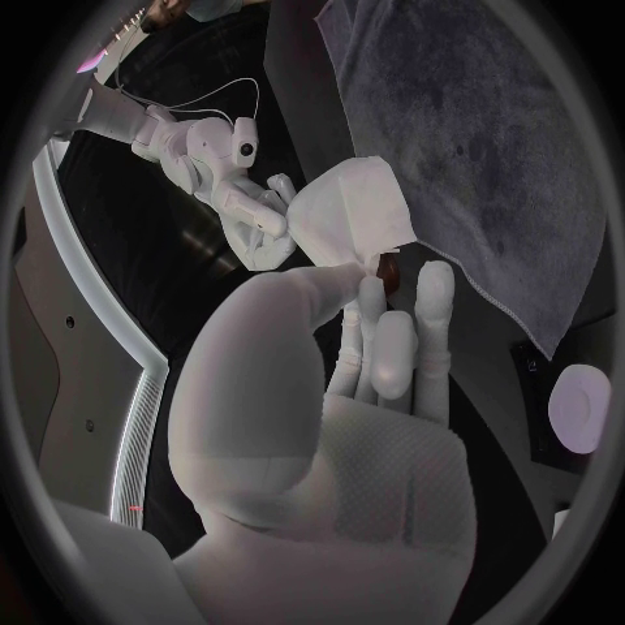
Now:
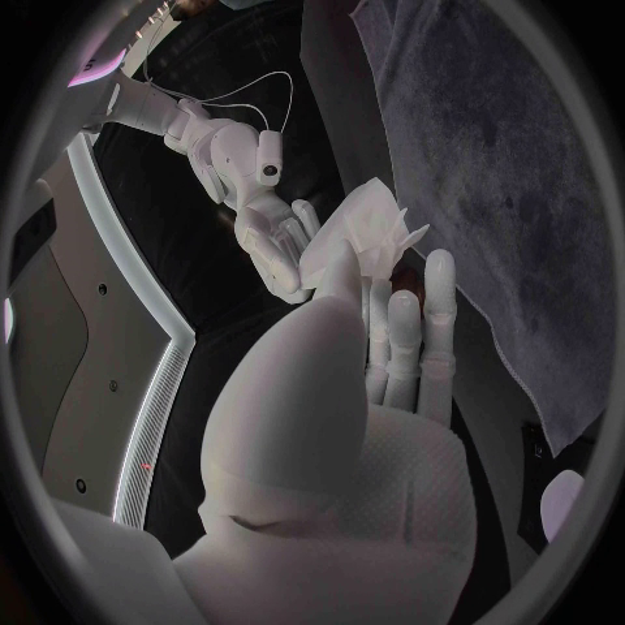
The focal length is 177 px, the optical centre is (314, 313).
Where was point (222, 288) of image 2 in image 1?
[191, 308]
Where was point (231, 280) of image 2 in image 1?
[200, 299]
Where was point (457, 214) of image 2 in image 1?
[417, 176]
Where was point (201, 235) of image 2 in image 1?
[166, 254]
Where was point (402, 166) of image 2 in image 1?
[364, 148]
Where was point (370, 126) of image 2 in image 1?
[332, 120]
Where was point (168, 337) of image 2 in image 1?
[140, 368]
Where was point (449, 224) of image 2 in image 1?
[411, 188]
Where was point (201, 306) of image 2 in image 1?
[171, 330]
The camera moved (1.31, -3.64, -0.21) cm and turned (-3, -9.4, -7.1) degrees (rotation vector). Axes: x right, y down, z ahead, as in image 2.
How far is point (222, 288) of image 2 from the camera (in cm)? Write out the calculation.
Match in image 1: (191, 308)
Lens distortion: too large to triangulate
Depth by eye ≈ 122.1 cm
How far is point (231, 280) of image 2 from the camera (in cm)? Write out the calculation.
Match in image 1: (200, 299)
Lens distortion: too large to triangulate
Depth by eye ≈ 119.8 cm
